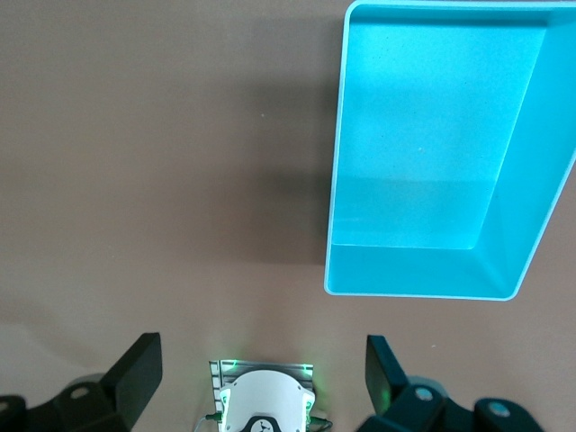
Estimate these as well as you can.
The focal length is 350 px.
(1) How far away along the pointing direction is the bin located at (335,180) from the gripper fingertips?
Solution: 21.5 centimeters
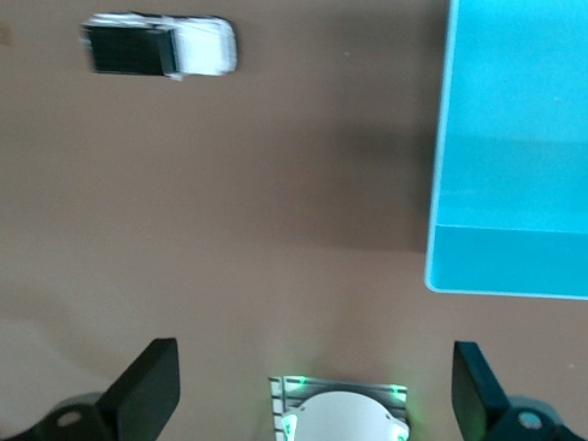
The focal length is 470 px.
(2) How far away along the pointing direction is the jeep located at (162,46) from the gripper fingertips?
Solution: 23.2 centimeters
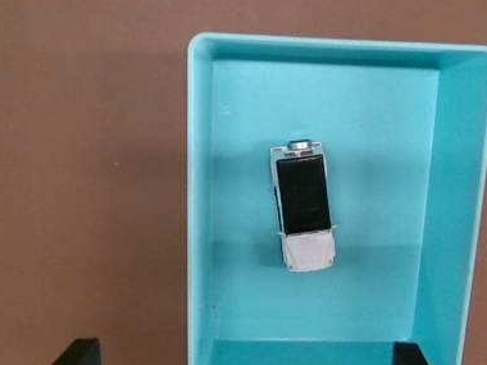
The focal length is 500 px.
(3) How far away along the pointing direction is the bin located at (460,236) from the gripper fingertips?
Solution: 26.7 centimeters
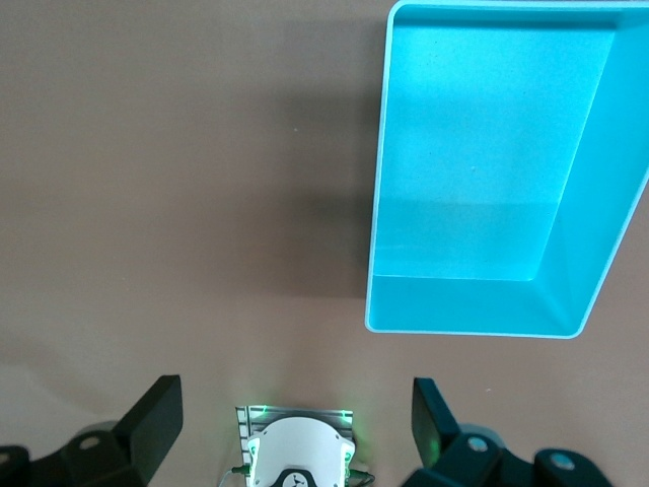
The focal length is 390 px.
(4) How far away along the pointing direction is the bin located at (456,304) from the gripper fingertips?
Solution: 30.9 centimeters
